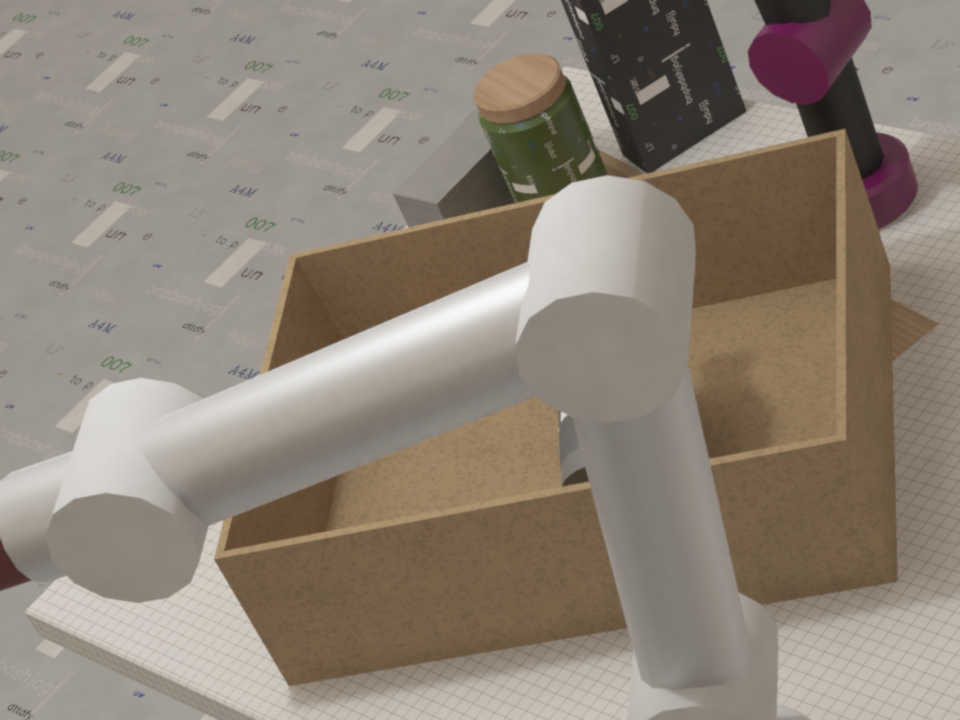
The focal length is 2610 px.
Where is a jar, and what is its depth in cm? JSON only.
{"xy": [536, 127], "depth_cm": 189.0}
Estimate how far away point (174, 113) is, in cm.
364.5
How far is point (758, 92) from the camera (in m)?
3.184
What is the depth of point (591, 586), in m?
1.596
